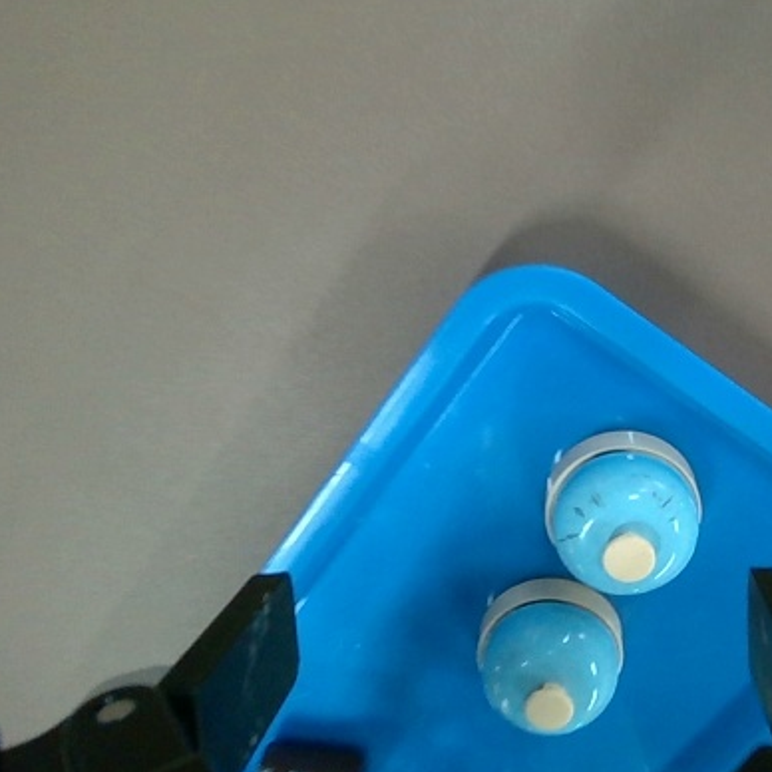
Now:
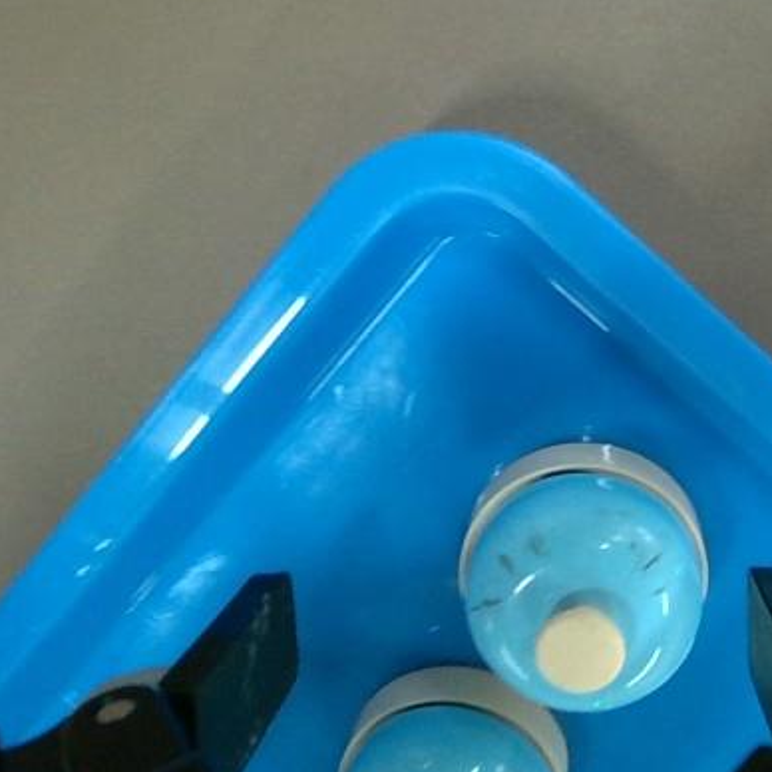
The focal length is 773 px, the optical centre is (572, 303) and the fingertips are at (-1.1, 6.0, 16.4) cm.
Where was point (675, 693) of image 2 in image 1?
[686, 580]
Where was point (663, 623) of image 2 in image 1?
[676, 537]
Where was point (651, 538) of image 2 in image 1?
[665, 487]
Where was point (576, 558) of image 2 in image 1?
[620, 505]
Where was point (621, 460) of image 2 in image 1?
[640, 440]
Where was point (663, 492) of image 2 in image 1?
[668, 457]
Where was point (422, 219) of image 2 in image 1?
[508, 315]
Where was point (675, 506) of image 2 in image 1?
[676, 465]
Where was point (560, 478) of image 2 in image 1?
[604, 457]
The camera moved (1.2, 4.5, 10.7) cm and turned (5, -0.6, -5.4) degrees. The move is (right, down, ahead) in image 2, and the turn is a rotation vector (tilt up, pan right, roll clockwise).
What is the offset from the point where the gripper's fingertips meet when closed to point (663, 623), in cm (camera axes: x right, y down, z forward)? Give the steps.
In image 1: (676, 537)
Lens distortion: small
With the camera's turn undone = (676, 537) rotated by (-5, 0.6, 5.4) degrees = (661, 623)
Shift in x = 661 - 663 = -2 px, too small to triangulate
Depth by eye ~ 17.5 cm
Right of the camera = (x - centre x) * depth / focal length = (663 - 572) * 17.5 / 773 = 2.1 cm
Down from the camera = (y - centre y) * depth / focal length = (623 - 303) * 17.5 / 773 = 7.2 cm
Offset = (right, down, depth) - fingertips = (2.1, 7.2, 17.5) - (-1.1, 6.0, 16.4) = (3.2, 1.2, 1.1) cm
Between the fingers? maybe
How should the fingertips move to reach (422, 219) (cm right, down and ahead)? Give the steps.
In image 1: (508, 315)
Lens distortion: small
With the camera's turn undone = (508, 315) rotated by (-5, 0.6, 5.4) degrees = (512, 377)
Shift in y = 377 - 219 = 158 px
Pixels from centre = 377 - 303 = 74 px
Depth = (focal length * move down - pixels from centre * move ahead) / shift = (773 * 4.5 - 74 * 10.7) / 158 = (3478.5 - 791.8) / 158 = 2686.7 / 158 = 17.0 cm
Right of the camera = (x - centre x) * depth / focal length = (422 - 572) * 17.0 / 773 = -3.3 cm
Down from the camera = (y - centre y) * depth / focal length = (219 - 303) * 17.0 / 773 = -1.8 cm
Offset = (right, down, depth) - fingertips = (-3.3, -1.8, 17.0) - (-1.1, 6.0, 16.4) = (-2.2, -7.8, 0.6) cm
Between the fingers? no
